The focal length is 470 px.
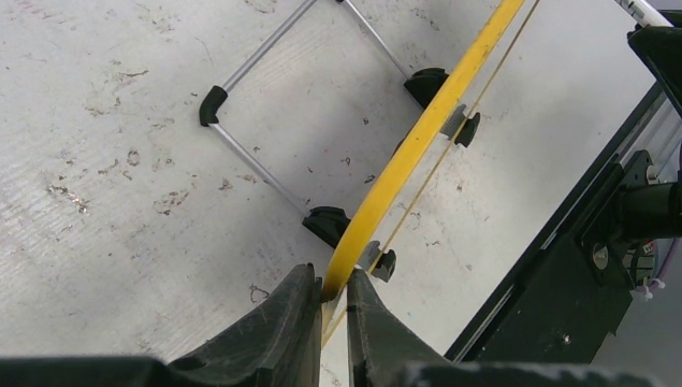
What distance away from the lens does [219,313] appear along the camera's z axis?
28.3 centimetres

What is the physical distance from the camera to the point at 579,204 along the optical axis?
50.3cm

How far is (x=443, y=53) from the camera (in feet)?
1.369

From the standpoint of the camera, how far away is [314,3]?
0.350 metres

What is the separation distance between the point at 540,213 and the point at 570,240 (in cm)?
5.0

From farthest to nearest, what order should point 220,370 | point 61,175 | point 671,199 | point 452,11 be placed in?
point 671,199 > point 452,11 > point 61,175 > point 220,370

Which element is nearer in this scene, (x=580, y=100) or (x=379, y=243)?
(x=379, y=243)

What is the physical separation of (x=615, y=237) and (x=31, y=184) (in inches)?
21.71

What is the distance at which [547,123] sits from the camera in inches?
19.29

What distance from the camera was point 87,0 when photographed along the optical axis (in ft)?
0.879

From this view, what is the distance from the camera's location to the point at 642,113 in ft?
1.997

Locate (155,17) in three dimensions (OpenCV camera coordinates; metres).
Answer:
(-0.112, -0.105, 0.287)

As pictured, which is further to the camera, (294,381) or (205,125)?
(205,125)

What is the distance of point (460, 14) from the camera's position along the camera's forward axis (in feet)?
1.427

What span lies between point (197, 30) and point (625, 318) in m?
0.544

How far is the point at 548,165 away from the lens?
0.483 m

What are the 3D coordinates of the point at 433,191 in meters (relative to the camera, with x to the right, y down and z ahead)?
(0.078, -0.001, 0.390)

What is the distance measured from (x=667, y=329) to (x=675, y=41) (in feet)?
1.548

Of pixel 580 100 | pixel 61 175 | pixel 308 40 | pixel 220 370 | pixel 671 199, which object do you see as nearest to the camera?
pixel 220 370

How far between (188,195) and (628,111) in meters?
0.560

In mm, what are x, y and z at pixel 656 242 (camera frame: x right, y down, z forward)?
(406, 63, 583)

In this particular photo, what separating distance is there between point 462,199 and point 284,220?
173mm

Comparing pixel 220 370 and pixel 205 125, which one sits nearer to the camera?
pixel 220 370
